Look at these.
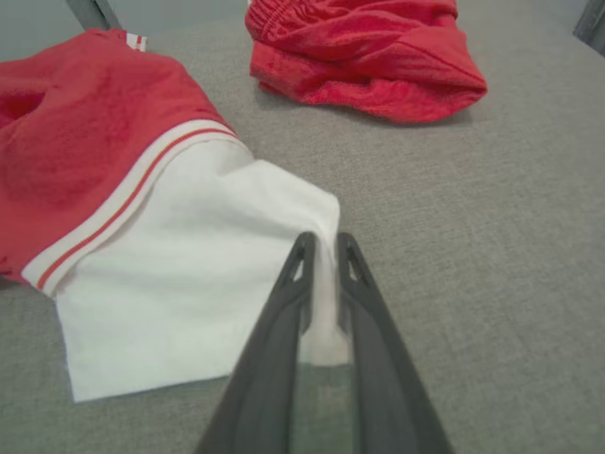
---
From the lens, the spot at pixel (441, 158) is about 166 mm away.
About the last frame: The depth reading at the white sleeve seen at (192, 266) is 130 mm.
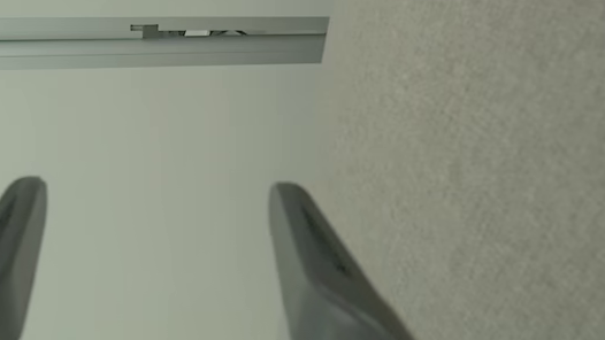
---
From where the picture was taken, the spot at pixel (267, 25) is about 710 mm away.
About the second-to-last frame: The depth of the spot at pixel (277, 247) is 123 mm.
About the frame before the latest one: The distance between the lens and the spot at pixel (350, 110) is 194 mm.
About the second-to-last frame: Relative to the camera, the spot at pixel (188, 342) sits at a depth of 128 mm.
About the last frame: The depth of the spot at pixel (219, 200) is 849 mm.
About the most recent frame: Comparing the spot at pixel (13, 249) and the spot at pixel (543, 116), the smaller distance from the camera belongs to the spot at pixel (13, 249).
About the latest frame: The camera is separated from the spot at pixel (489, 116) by 211 mm.
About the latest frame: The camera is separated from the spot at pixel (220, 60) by 721 mm.
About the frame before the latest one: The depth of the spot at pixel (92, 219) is 144 mm.
